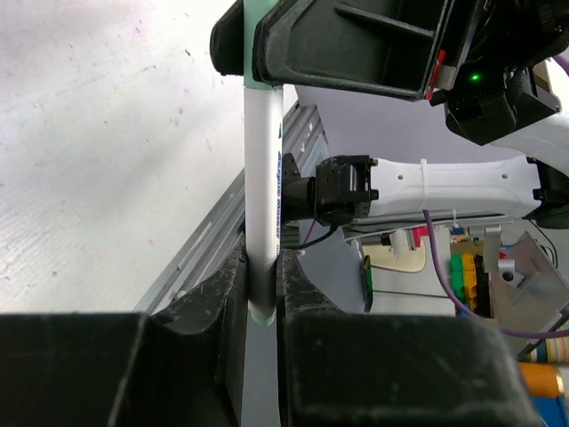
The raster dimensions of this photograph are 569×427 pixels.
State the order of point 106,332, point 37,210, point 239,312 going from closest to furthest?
point 106,332
point 239,312
point 37,210

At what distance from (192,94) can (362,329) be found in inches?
15.57

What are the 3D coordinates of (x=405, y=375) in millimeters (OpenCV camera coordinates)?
(11, 14, 31)

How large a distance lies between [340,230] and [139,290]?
0.583m

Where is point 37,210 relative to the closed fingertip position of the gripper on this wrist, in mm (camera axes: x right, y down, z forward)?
(-155, -21, 81)

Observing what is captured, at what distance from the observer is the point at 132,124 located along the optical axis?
308mm

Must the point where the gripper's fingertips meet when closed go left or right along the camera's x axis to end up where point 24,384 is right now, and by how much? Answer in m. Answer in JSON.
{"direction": "left", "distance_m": 0.017}

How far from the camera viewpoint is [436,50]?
5.23 inches

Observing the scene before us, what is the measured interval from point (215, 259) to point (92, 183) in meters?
0.167

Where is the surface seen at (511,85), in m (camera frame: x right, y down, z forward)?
(0.151, -0.085, 0.223)

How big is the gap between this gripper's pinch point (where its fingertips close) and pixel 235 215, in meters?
0.297

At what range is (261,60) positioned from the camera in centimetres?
9.3

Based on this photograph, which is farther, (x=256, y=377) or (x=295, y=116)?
(x=295, y=116)

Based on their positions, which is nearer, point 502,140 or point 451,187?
point 502,140

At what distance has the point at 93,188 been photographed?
269mm

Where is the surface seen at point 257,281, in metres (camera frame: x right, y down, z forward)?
(-0.008, 0.024, 0.131)

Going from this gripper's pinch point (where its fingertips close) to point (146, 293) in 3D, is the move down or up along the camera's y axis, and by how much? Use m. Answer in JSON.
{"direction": "down", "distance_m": 0.050}

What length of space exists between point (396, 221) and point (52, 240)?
0.684m

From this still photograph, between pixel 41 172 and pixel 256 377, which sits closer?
pixel 41 172

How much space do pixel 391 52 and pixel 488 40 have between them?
0.122 metres

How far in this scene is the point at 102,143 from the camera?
28.0cm

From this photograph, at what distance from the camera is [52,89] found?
247mm

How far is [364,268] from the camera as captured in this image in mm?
946

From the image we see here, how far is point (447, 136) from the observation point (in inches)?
27.07

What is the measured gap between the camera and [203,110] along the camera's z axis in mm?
400

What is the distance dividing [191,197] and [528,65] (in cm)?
30.0

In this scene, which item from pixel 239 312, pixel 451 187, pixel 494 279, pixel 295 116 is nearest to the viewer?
pixel 239 312
